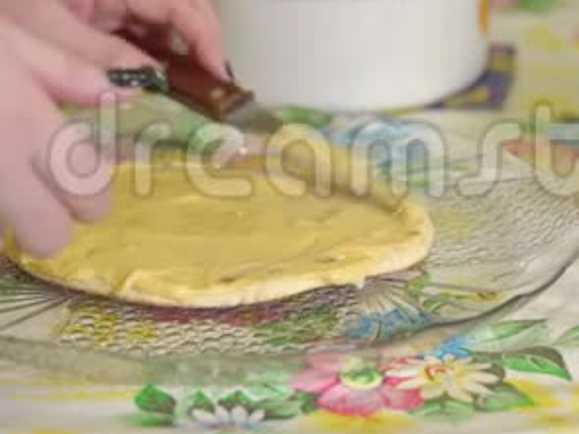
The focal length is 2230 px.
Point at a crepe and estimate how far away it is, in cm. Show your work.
Location: (232, 240)
Edges: (8, 252), (432, 228)
Size in the image = sqrt((432 - 8)^2 + (252 - 228)^2) = 425 px
Actual size: about 19.8 cm
Distance from the camera = focal length * actual size / size in the image = 2230 * 19.8 / 425 = 103.9 cm
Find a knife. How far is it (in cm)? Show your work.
Location: (195, 87)
Edges: (118, 34), (279, 126)
Size in the image = sqrt((279 - 118)^2 + (126 - 34)^2) = 185 px
Actual size: about 9.6 cm
Distance from the camera = focal length * actual size / size in the image = 2230 * 9.6 / 185 = 115.7 cm
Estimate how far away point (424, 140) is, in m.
1.188
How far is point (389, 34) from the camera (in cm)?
127.8
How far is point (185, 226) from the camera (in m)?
1.064
